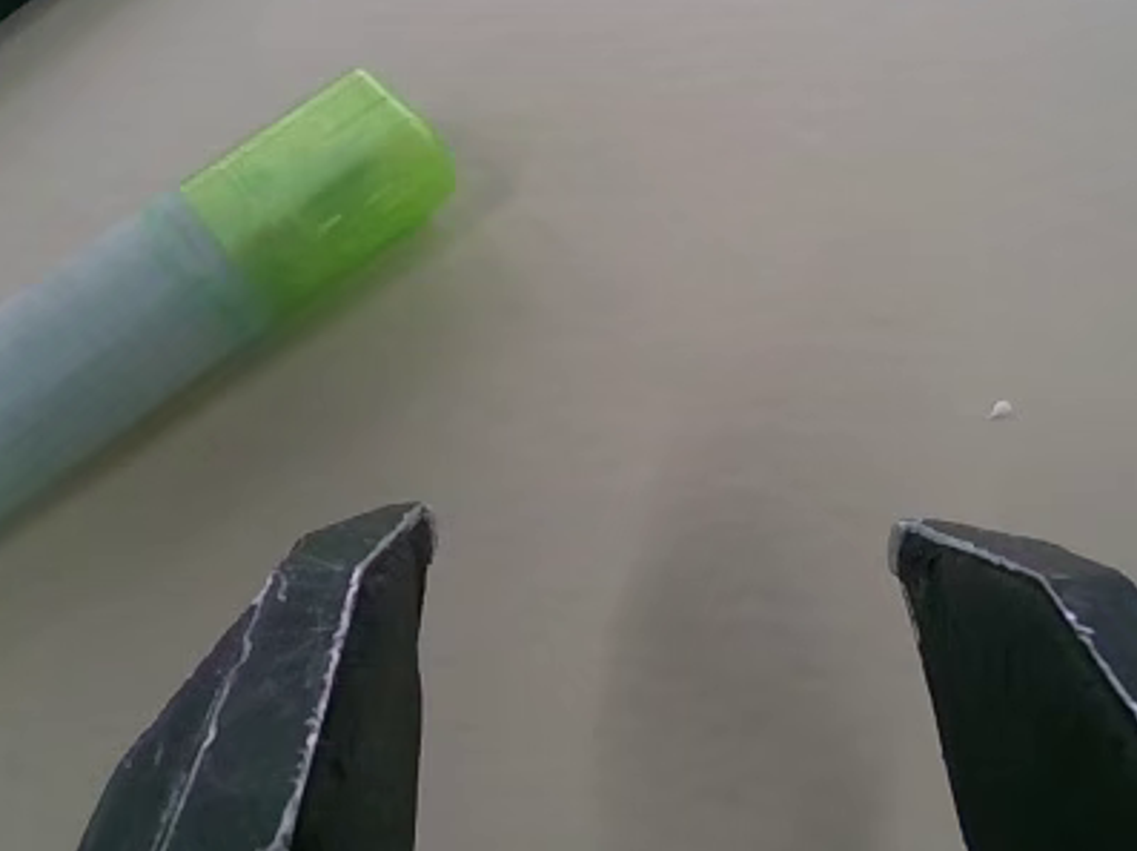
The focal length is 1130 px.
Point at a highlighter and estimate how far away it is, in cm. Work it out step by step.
Location: (75, 351)
Opposite edges: (30, 293), (124, 434)
Apparent span = sqrt((124 - 30)**2 + (434 - 293)**2) = 169 px
Real span ~ 2.6 cm
Depth = focal length * real span / apparent span = 1130 * 2.6 / 169 = 17.4 cm
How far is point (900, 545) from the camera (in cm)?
10.2
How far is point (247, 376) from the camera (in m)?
0.163
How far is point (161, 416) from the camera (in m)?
0.163
